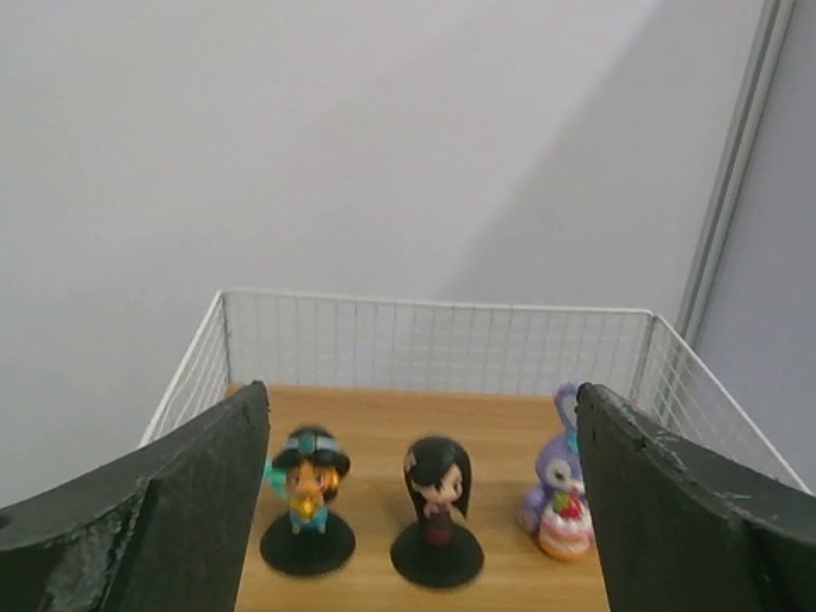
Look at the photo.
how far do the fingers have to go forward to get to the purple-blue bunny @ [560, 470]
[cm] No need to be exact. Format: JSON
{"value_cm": 8}
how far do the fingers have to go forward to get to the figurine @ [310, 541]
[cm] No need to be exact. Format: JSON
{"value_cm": 5}
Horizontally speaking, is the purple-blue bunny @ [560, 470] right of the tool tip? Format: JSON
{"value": true}
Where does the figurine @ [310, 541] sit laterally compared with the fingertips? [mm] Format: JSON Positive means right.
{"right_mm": -57}
